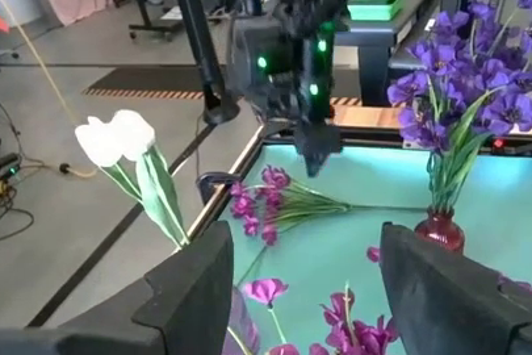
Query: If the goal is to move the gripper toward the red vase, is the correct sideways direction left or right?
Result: right
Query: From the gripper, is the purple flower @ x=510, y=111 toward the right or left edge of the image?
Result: right
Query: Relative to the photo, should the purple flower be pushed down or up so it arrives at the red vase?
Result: down
